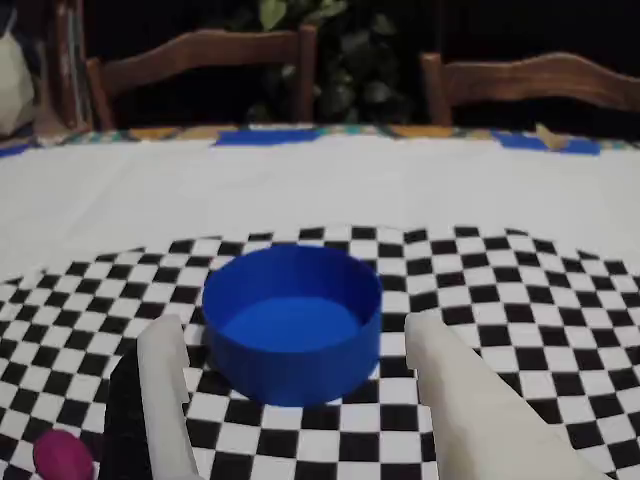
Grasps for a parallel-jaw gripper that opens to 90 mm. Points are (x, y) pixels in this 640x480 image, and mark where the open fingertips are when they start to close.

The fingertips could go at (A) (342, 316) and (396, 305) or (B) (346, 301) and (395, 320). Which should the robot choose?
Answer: A

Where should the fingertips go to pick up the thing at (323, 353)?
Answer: [[193, 337], [235, 335]]

